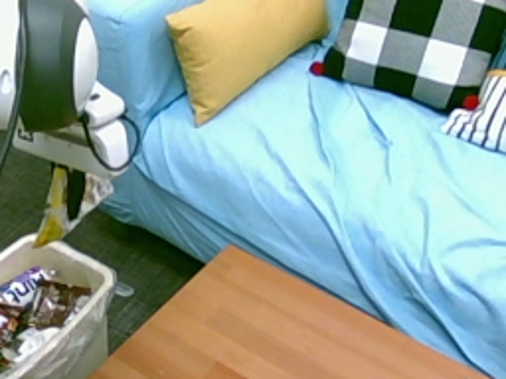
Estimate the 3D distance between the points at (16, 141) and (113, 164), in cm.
18.3
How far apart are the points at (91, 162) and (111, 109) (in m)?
0.080
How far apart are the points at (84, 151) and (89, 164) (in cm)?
2.1
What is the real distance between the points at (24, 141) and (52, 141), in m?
0.060
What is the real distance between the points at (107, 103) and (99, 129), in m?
0.040
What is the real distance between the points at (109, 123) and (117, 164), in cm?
5.9
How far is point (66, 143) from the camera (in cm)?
109.6
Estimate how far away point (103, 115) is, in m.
1.040
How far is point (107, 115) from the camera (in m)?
1.045
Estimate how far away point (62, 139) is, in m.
1.100
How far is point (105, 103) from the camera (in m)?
1.058
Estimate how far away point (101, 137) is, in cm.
104.5
